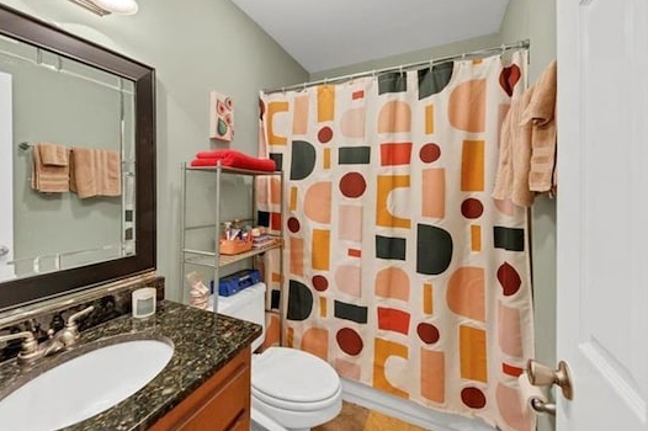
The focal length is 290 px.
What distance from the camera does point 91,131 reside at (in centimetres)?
99

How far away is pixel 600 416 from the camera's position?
51 cm

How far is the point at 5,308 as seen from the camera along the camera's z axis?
0.78 m

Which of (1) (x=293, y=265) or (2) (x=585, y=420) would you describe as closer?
(2) (x=585, y=420)

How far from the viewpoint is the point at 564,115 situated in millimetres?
634

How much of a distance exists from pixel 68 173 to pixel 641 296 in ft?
4.58

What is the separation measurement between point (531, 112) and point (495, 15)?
49.7 inches

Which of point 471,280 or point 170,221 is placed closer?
point 170,221

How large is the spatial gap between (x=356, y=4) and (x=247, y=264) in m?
1.72

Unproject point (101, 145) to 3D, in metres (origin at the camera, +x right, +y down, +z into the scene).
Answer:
(-0.84, -0.26, 1.02)

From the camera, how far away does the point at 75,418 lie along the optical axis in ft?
2.43

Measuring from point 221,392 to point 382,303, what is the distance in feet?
3.64

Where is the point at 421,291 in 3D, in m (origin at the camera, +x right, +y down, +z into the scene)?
(0.52, 0.40, 1.66)

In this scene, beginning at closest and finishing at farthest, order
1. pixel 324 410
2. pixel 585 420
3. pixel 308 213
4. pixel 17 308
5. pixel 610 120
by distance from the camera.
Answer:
pixel 610 120 → pixel 585 420 → pixel 17 308 → pixel 324 410 → pixel 308 213

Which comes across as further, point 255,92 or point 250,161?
point 255,92

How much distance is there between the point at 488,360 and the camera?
5.20ft

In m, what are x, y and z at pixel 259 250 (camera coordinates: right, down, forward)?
(-0.38, 0.20, 1.68)

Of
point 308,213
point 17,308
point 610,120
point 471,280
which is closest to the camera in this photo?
point 610,120

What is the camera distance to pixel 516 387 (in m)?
1.51

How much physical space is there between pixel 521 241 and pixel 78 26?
2010mm

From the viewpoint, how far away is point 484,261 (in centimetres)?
154

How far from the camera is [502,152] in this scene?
4.35 feet

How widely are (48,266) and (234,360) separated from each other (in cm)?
67
